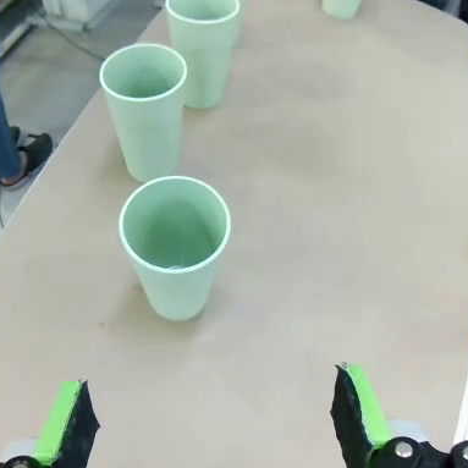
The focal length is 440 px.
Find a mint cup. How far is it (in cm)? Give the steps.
Location: (143, 76)
Opposite edges: (113, 121), (183, 99)
Size in the image = √((183 − 113)² + (121 − 99)²) = 73 px
Physical size ≈ 7.7 cm
Distance = focal length × physical size ÷ size in the image = 440 × 7.7 ÷ 73 = 46.4 cm
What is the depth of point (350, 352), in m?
0.456
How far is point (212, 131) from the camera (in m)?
0.591
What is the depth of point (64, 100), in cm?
184.2
